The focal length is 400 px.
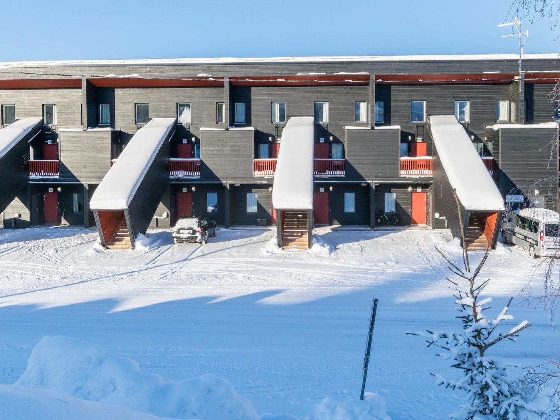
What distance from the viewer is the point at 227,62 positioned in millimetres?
21015

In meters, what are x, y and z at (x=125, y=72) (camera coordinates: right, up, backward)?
(-8.22, 7.32, -21.31)

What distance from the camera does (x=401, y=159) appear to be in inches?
790

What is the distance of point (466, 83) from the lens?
822 inches

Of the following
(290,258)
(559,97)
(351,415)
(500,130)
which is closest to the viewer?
(559,97)

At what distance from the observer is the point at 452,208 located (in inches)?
689

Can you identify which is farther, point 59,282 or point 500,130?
point 500,130

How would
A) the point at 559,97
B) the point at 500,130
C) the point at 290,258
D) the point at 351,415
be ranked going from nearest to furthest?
the point at 559,97 < the point at 351,415 < the point at 290,258 < the point at 500,130

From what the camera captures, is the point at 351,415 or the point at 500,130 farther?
the point at 500,130

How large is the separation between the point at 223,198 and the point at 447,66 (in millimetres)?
13519

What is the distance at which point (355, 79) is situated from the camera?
68.3 ft

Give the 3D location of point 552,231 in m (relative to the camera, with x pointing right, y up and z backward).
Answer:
(2.75, -0.21, -4.01)

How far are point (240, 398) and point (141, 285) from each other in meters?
8.43

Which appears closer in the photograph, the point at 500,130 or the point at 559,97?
the point at 559,97

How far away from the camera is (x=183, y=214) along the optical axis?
73.2 feet

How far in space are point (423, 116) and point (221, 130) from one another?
426 inches

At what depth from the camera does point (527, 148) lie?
1890 centimetres

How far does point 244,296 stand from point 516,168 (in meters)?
15.2

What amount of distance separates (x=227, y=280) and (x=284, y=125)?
11279mm

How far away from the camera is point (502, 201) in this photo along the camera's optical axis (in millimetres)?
15404

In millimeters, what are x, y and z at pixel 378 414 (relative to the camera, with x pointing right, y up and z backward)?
(1278, -2639, -5343)

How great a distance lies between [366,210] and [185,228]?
985cm

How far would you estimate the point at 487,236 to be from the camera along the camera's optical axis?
1654 cm
